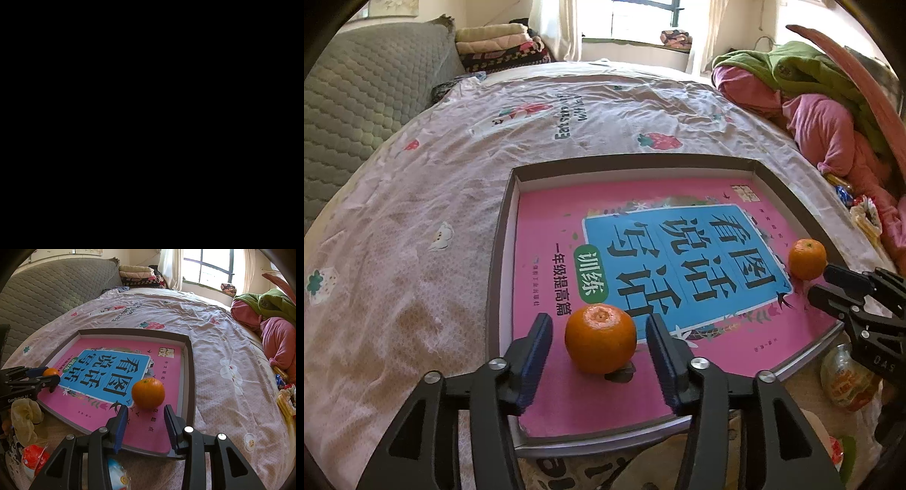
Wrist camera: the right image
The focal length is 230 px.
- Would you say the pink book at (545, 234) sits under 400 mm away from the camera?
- Yes.
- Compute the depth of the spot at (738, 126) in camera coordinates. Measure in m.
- Approx. 0.398 m.
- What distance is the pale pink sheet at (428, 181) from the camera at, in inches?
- Approx. 9.0 in.
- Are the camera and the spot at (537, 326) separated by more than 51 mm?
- Yes.
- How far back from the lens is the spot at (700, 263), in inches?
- Approx. 6.7 in.
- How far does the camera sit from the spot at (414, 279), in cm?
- Approx. 14.5 cm.
